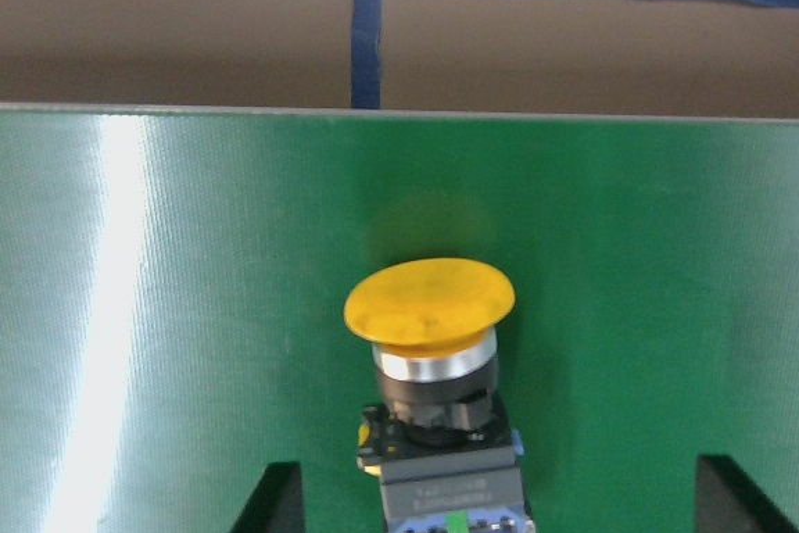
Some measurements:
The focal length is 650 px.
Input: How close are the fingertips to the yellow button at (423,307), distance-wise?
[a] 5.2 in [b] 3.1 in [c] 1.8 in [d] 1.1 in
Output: [c]
